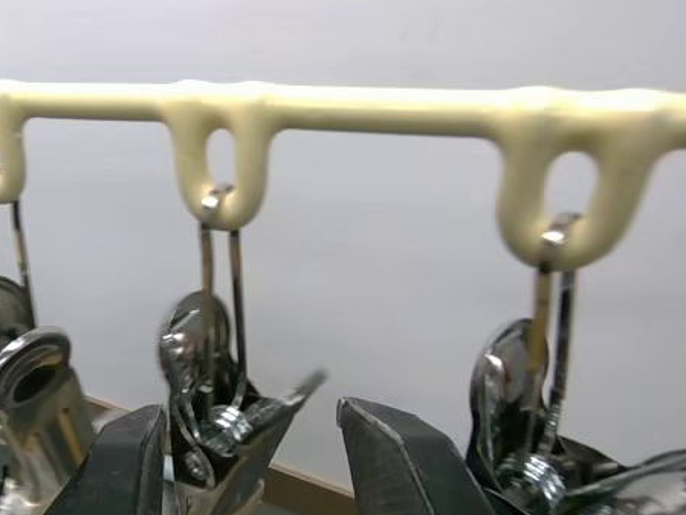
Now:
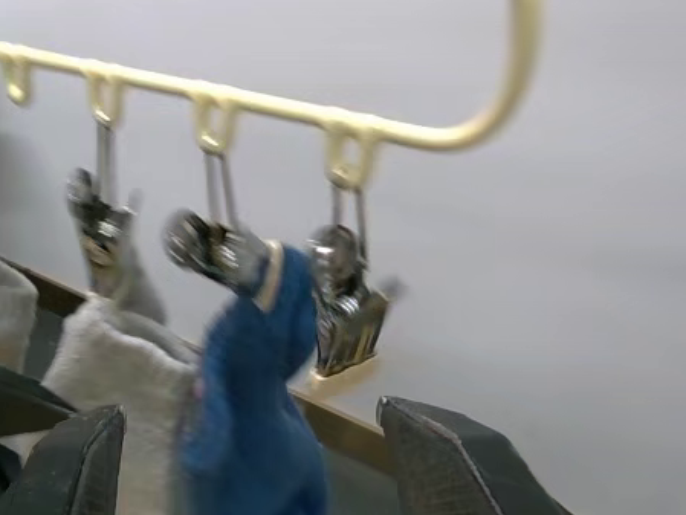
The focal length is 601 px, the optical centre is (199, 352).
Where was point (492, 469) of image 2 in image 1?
on the gripper
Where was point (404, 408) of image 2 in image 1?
on the gripper
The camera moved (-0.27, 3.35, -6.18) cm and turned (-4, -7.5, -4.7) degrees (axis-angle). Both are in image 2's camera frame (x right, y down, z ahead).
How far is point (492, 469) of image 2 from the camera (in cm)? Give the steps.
In image 1: it moves with the camera, so can't triangulate
Depth ~ 7.3 cm
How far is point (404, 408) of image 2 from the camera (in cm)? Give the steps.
In image 1: it moves with the camera, so can't triangulate
Depth ~ 9.7 cm
